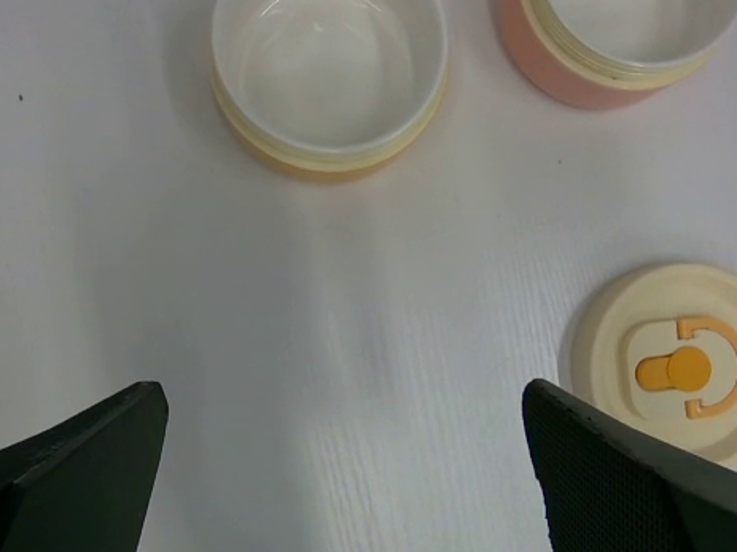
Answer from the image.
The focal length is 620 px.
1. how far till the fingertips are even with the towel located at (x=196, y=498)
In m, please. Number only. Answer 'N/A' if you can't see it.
N/A
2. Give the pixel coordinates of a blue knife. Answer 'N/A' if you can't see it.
N/A
3. How far in the gripper's pointing direction does the orange bowl located at (x=330, y=51) lie beyond the fingertips? In m, please. Number only. Answer 'N/A' if you can't see it.
0.238
